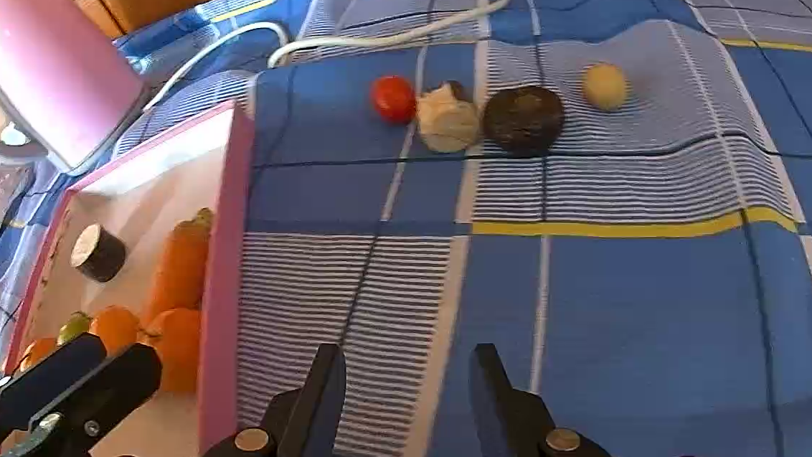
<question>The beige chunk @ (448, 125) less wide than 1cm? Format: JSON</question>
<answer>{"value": false}</answer>
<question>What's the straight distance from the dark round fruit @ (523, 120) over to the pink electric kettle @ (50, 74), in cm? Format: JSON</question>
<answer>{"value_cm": 42.9}</answer>
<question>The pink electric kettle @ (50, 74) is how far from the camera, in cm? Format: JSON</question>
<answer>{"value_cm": 30.5}</answer>
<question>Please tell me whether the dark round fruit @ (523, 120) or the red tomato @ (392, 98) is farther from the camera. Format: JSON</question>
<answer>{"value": "red tomato"}</answer>
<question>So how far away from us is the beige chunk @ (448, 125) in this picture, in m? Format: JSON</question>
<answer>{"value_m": 0.217}</answer>
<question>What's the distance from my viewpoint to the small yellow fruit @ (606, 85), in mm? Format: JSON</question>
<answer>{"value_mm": 204}</answer>
